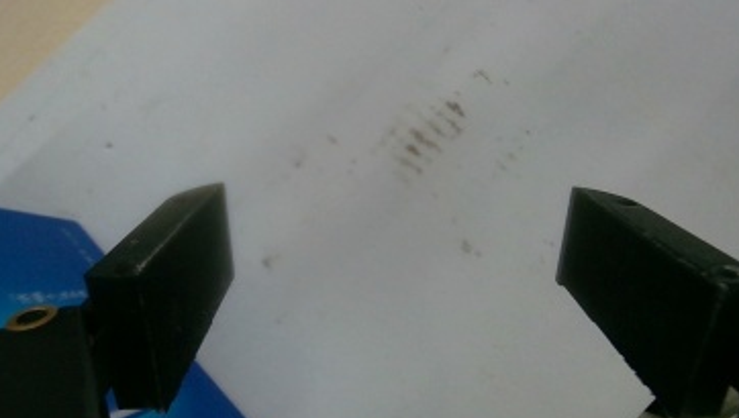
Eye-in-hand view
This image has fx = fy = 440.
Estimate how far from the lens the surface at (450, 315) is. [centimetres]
About 31.8 centimetres from the camera.

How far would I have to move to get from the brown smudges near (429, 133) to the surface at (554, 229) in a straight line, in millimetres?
It's about 113 millimetres.

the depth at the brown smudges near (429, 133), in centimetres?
33.3 centimetres from the camera.

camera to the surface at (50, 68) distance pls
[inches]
Close to 13.4 inches.

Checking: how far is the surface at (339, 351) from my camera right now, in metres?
Somewhere near 0.316 metres.

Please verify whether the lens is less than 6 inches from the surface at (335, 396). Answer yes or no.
No.

